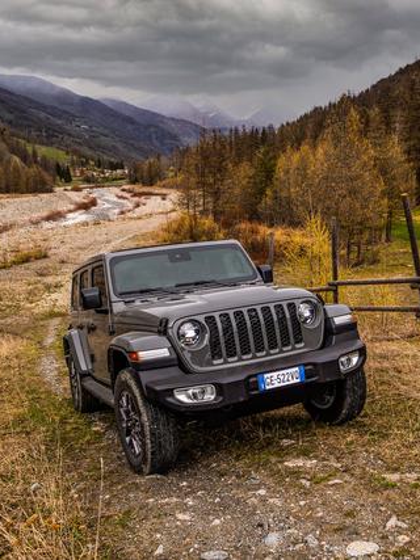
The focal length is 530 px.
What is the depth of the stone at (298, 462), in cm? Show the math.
Endpoints: (283, 462), (317, 462)
True span ~ 32.0 cm
Span in the image = 317 - 283 = 34 px
Distance = focal length * true span / span in the image = 530 * 32.0 / 34 = 498.8 cm
